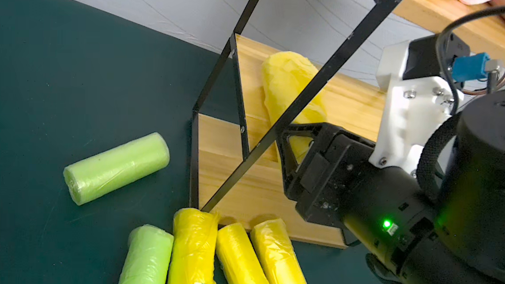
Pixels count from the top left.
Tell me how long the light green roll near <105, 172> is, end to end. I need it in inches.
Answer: ~5.4 in.
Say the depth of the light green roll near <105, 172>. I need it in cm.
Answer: ~37.7 cm.
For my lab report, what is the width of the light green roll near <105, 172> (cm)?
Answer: ~4.8 cm.
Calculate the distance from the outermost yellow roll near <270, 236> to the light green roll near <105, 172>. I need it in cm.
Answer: ~23.4 cm.
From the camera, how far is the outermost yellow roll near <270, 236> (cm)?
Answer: ~40.9 cm.
